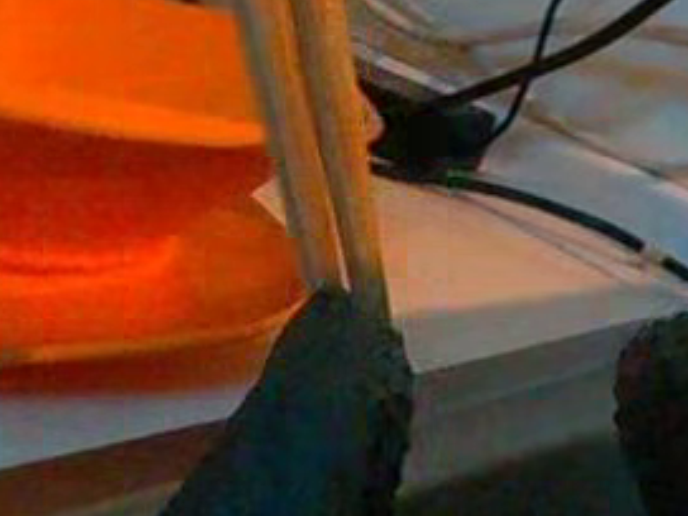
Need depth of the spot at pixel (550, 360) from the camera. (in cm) 32.5 cm
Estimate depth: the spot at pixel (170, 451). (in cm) 21.5 cm
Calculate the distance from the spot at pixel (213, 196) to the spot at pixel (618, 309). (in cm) 19.6 cm
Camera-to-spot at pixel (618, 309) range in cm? 38.5 cm
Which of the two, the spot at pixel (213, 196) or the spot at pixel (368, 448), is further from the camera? the spot at pixel (213, 196)
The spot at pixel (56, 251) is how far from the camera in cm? 25.4 cm
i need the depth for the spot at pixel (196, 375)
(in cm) 24.6 cm
